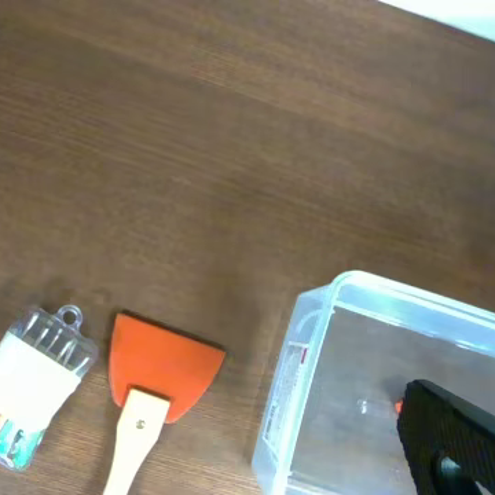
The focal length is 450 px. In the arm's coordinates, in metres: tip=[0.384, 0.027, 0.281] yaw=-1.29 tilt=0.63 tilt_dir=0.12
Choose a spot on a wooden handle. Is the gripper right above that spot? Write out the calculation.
Wooden handle: at (143, 414)
Spot straight below the gripper: (152, 344)
Offset right in the picture ≈ -0.005 m
Offset up in the picture ≈ -0.055 m
Picture right, in the arm's axes = (cos(yaw), sin(yaw)) = (cos(-1.29), sin(-1.29)) = (0.277, -0.961)
Picture up, in the arm's axes = (-sin(yaw), cos(yaw)) = (0.961, 0.277)
Move = offset right × picture right + offset up × picture up = -0.005 × (0.277, -0.961) + (-0.055) × (0.961, 0.277) = (-0.054, -0.010) m
Goal = tip + move = (0.384, 0.027) + (-0.054, -0.010) = (0.330, 0.017) m
Distance to move = √((-0.054)² + (-0.010)²) = 0.055 m
Lined up (within 0.02 m)? 0.055 ≥ 0.02, so no
